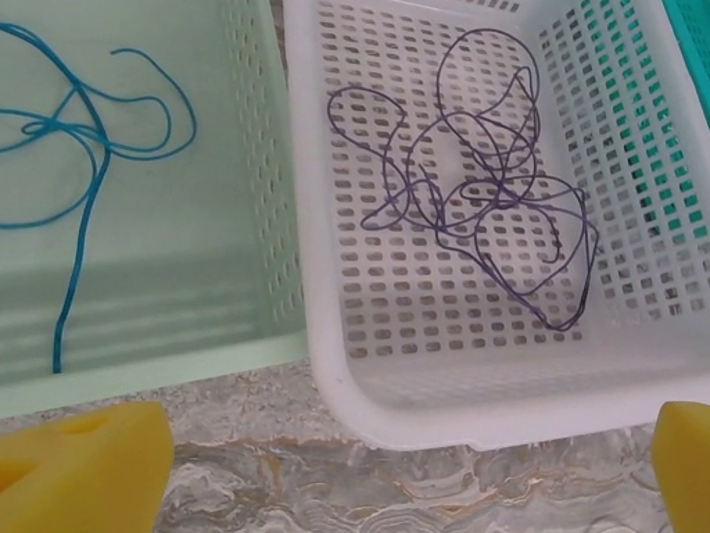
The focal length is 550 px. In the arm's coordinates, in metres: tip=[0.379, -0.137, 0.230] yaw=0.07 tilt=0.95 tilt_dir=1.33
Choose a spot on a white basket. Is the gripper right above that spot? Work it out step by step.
White basket: at (429, 360)
Spot straight below the gripper: (247, 465)
Gap right in the picture ≈ 0.098 m
Gap up in the picture ≈ 0.059 m
Picture right, in the arm's axes = (cos(yaw), sin(yaw)) = (cos(0.07), sin(0.07)) = (0.998, 0.070)
Picture up, in the arm's axes = (-sin(yaw), cos(yaw)) = (-0.070, 0.998)
Move = gap right × picture right + gap up × picture up = 0.098 × (0.998, 0.070) + 0.059 × (-0.070, 0.998) = (0.094, 0.066) m
Goal = tip + move = (0.379, -0.137) + (0.094, 0.066) = (0.473, -0.071) m
Length of the move = √(0.094² + 0.066²) = 0.115 m
Lined up (within 0.02 m)? 0.115 ≥ 0.02, so no
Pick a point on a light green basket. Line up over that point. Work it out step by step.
Light green basket: at (189, 296)
Spot straight below the gripper: (247, 465)
Gap right in the picture ≈ -0.039 m
Gap up in the picture ≈ 0.081 m
Picture right, in the arm's axes = (cos(yaw), sin(yaw)) = (cos(0.07), sin(0.07)) = (0.998, 0.070)
Picture up, in the arm's axes = (-sin(yaw), cos(yaw)) = (-0.070, 0.998)
Move = gap right × picture right + gap up × picture up = -0.039 × (0.998, 0.070) + 0.081 × (-0.070, 0.998) = (-0.045, 0.078) m
Goal = tip + move = (0.379, -0.137) + (-0.045, 0.078) = (0.334, -0.059) m
Length of the move = √((-0.045)² + 0.078²) = 0.090 m
Already lined up (within 0.02 m)? 0.090 ≥ 0.02, so no
